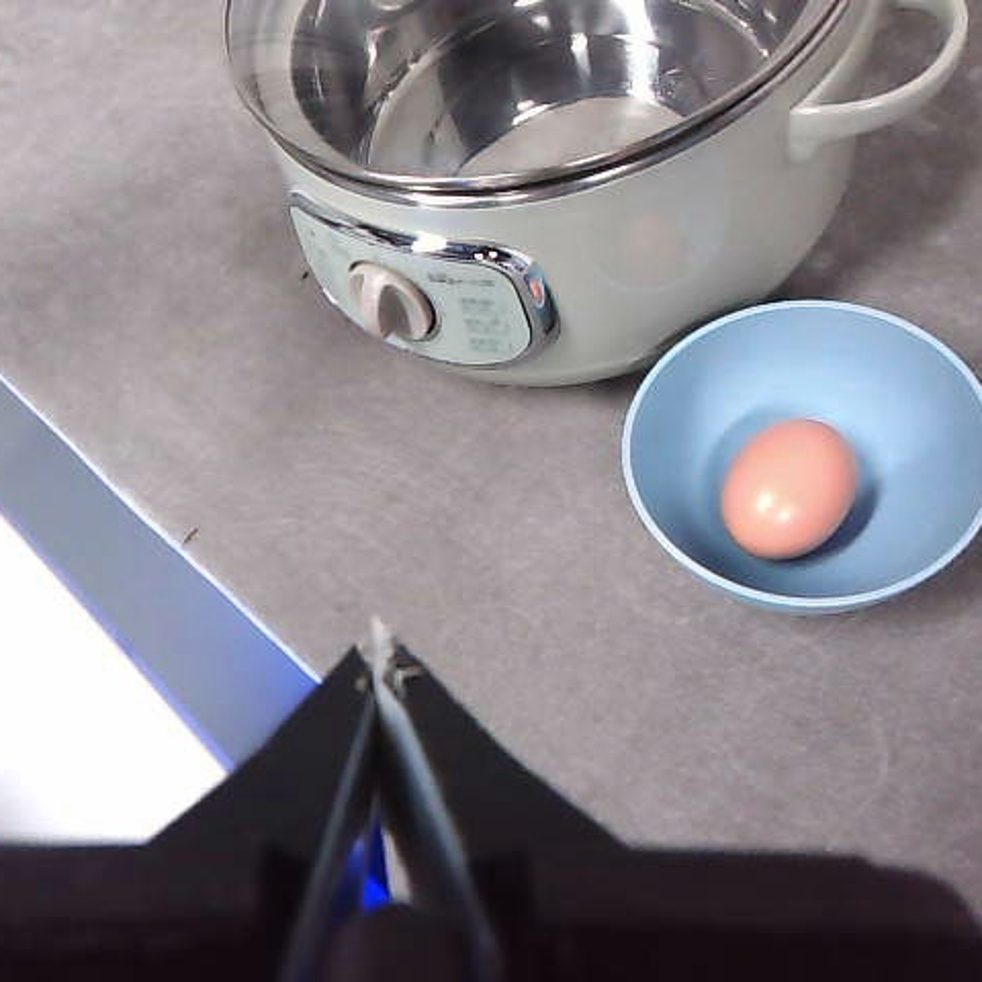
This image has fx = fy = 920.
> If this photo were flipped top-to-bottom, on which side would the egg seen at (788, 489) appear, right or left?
Right
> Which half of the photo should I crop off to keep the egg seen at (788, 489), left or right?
Left
